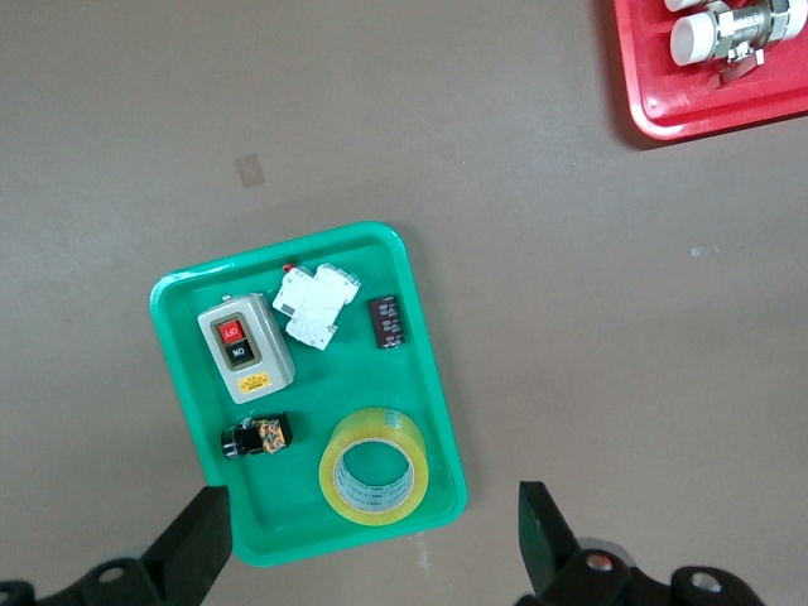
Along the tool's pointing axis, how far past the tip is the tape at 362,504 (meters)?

0.332 m

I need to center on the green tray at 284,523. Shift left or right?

left

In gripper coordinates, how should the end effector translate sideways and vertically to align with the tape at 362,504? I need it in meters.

left: 0.037 m, then down: 0.172 m

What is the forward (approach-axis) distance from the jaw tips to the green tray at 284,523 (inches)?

14.6 in

